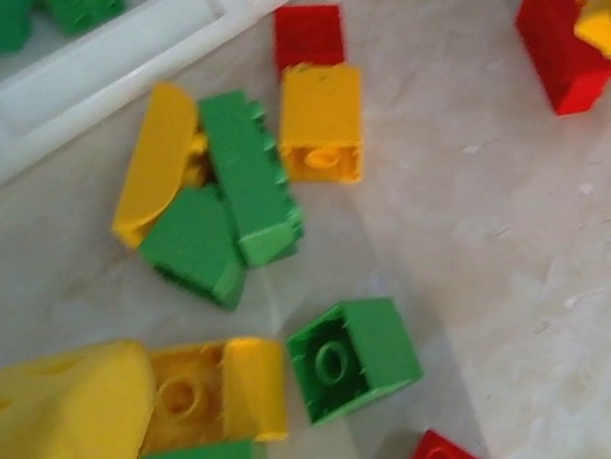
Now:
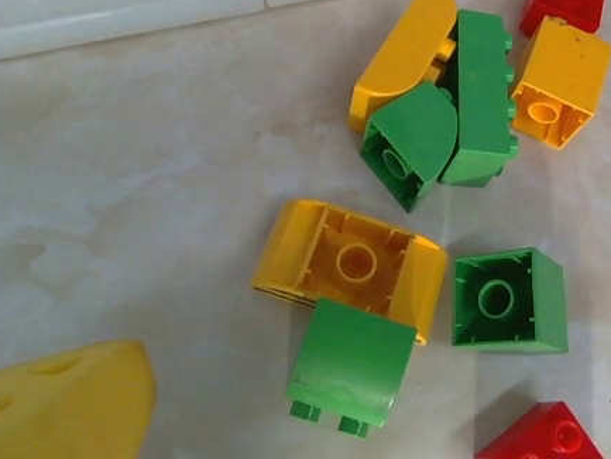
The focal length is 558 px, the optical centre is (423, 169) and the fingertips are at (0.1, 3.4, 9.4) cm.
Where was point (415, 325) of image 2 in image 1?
[259, 428]
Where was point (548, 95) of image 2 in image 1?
[312, 144]
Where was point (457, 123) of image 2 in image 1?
[229, 215]
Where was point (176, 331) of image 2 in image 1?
out of view
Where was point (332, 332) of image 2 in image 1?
out of view
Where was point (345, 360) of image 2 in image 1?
out of view
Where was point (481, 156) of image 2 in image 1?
[265, 234]
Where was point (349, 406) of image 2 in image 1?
out of view
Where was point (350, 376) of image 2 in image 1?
out of view
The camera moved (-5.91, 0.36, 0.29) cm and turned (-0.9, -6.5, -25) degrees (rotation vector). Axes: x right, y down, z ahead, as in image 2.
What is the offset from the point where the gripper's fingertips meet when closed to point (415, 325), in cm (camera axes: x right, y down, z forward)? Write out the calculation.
Same point in image 1: (259, 428)
Lens distortion: small
Corrected for the turn = (259, 428) rotated by (0.9, 6.5, 25) degrees = (237, 332)
Disparity in x = 237 - 415 = -178 px
Pixels from centre = 237 - 423 = -186 px
Depth = (focal length · move right - pixels from centre · move ahead) / disparity = (558 · (-5.91) - (-186) · 0.29) / (-178) = (-3297.78 - (-53.94)) / (-178) = -3243.84 / (-178) = 18.2 cm
Right of the camera = (x - centre x) · depth / focal length = (415 - 423) · 18.2 / 558 = -0.3 cm
Down from the camera = (y - centre y) · depth / focal length = (325 - 169) · 18.2 / 558 = 5.1 cm
Offset = (right, down, depth) - fingertips = (-0.3, 5.1, 18.2) - (0.1, 3.4, 9.4) = (-0.4, 1.7, 8.8) cm
If I closed now, would that point be between the fingertips? no
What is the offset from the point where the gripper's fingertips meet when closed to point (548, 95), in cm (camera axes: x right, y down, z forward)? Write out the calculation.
Same point in image 1: (312, 144)
Lens distortion: small
Corrected for the turn = (312, 144) rotated by (0.9, 6.5, 25) degrees = (397, 105)
Disparity in x = 397 - 548 = -151 px
Pixels from centre = 397 - 423 = -26 px
Depth = (focal length · move right - pixels from centre · move ahead) / disparity = (558 · (-5.91) - (-26) · 0.29) / (-151) = (-3297.78 - (-7.54)) / (-151) = -3290.24 / (-151) = 21.8 cm
Right of the camera = (x - centre x) · depth / focal length = (548 - 423) · 21.8 / 558 = 4.9 cm
Down from the camera = (y - centre y) · depth / focal length = (95 - 169) · 21.8 / 558 = -2.9 cm
Offset = (right, down, depth) - fingertips = (4.9, -2.9, 21.8) - (0.1, 3.4, 9.4) = (4.8, -6.3, 12.4) cm
If I closed now, would that point be between the fingertips? no
